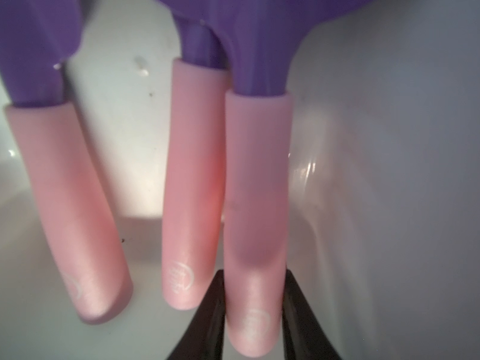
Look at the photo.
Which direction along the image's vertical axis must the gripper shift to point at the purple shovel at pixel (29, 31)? Up.
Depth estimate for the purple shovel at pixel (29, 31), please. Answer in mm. 55 mm.
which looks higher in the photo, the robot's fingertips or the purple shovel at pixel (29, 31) The purple shovel at pixel (29, 31).
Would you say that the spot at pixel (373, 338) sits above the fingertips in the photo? No.
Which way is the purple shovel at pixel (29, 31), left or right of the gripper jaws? Left.
